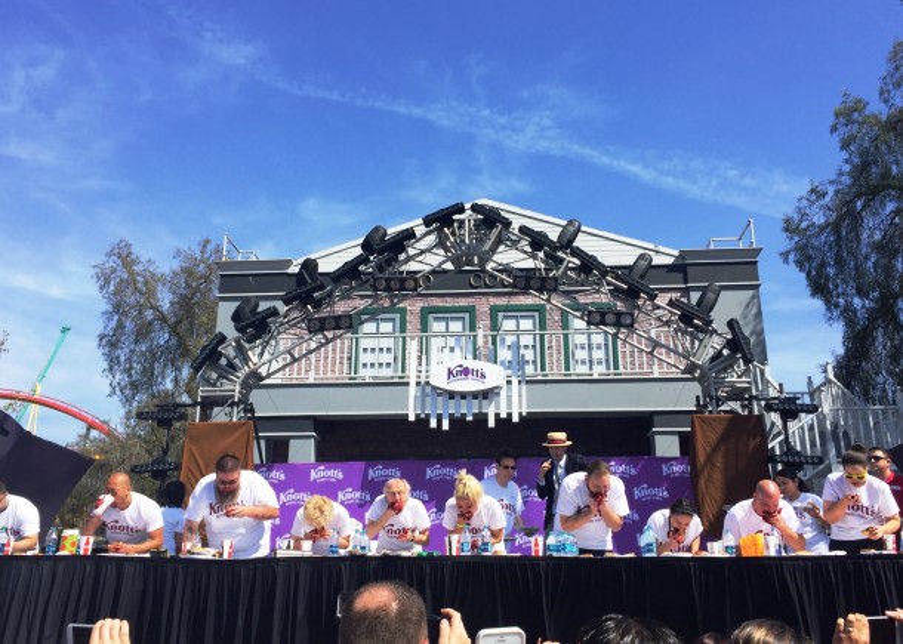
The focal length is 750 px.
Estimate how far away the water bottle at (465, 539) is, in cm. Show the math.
Opposite edges: (466, 524), (465, 554)
True size ≈ 22.9 cm
Apparent size = √((466 - 465)² + (554 - 524)²) = 30 px
Depth = focal length · true size / apparent size = 750 · 22.9 / 30 = 572.5 cm
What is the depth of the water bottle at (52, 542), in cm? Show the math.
Opposite edges: (53, 526), (49, 555)
True size ≈ 22.9 cm
Apparent size = √((53 - 49)² + (555 - 526)²) = 29 px
Depth = focal length · true size / apparent size = 750 · 22.9 / 29 = 592.2 cm
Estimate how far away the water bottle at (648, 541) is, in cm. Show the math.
Opposite edges: (647, 522), (647, 556)
True size ≈ 25.0 cm
Apparent size = 556 - 522 = 34 px
Depth = focal length · true size / apparent size = 750 · 25.0 / 34 = 551.5 cm
